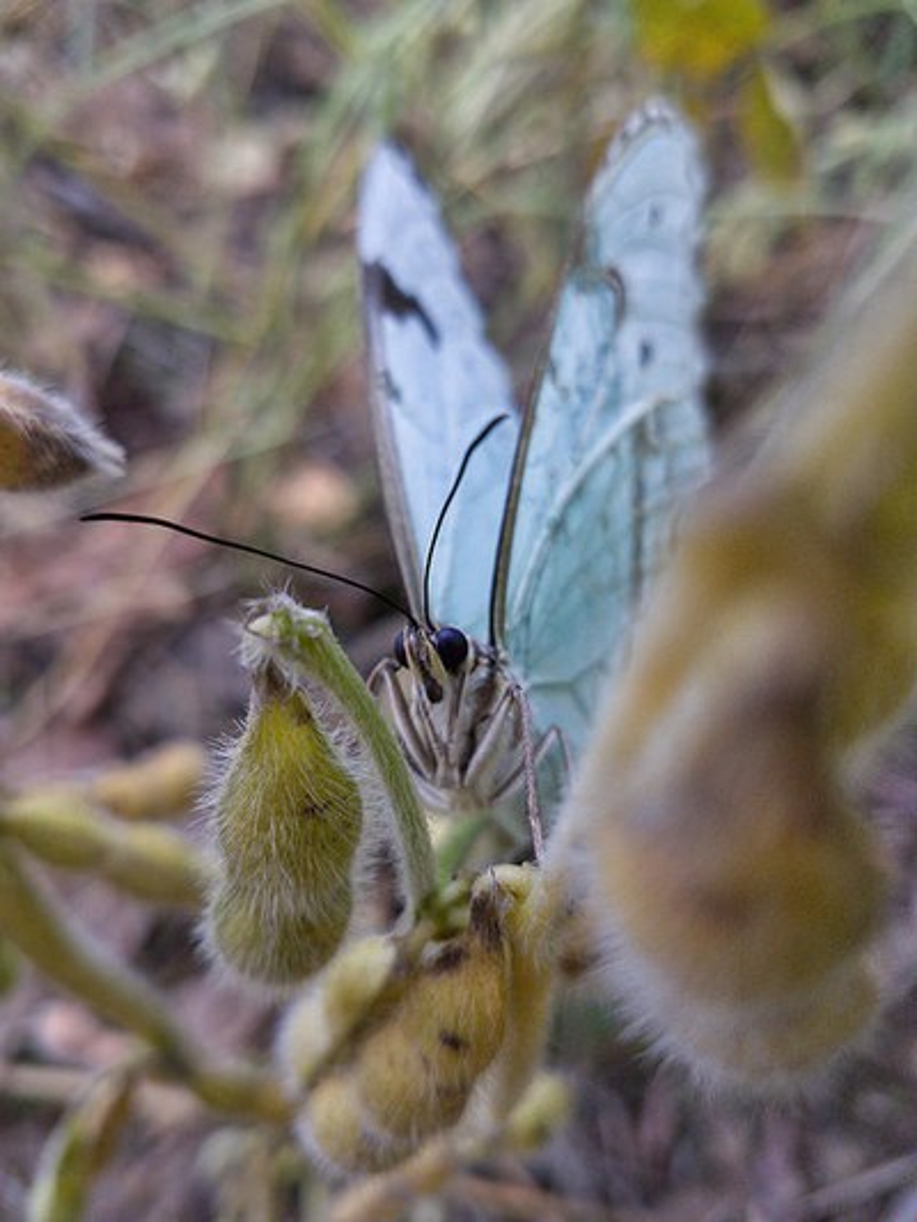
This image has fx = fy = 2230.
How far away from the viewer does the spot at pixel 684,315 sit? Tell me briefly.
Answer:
The depth of the spot at pixel 684,315 is 8.0 in.
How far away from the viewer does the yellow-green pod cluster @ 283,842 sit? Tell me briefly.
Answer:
The depth of the yellow-green pod cluster @ 283,842 is 5.7 in.
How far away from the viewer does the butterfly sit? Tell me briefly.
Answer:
The depth of the butterfly is 7.2 in.
